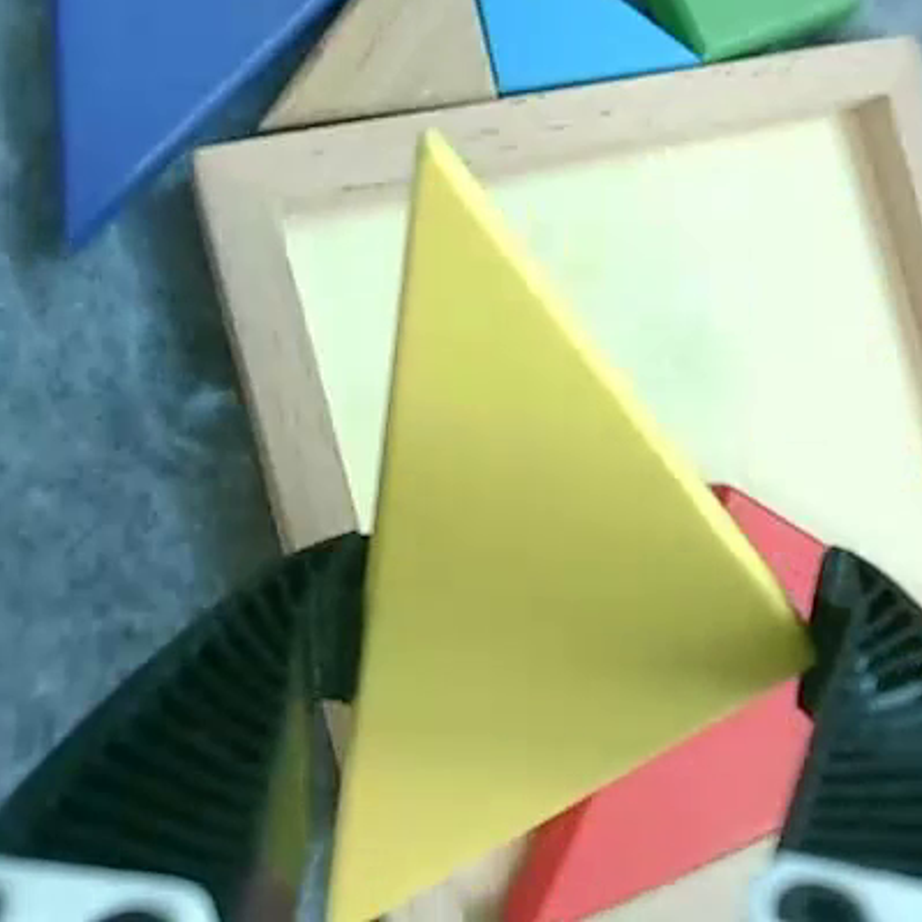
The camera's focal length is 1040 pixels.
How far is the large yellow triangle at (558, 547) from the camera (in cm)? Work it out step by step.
Actual span ≈ 3.9 cm
Opposite edges: (376, 526), (773, 573)
Span in the image = √((773 − 376)² + (573 − 526)²) = 400 px
Depth = focal length × actual span / span in the image = 1040 × 3.9 / 400 = 10.1 cm
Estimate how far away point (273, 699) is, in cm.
9.2
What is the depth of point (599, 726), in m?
0.107
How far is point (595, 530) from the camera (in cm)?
9.9
